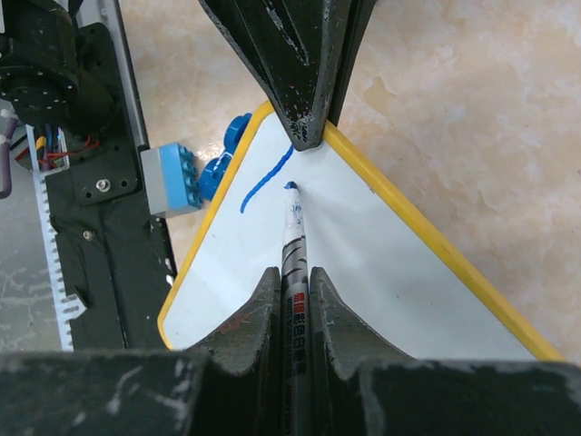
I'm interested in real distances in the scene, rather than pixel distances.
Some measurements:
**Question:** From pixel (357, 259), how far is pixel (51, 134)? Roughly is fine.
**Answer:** 16 inches

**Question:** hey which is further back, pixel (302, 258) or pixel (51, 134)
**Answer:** pixel (51, 134)

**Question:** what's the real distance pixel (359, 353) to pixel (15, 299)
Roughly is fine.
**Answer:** 18 inches

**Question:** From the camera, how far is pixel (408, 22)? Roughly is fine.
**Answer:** 16 inches

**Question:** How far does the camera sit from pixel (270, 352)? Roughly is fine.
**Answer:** 3 inches

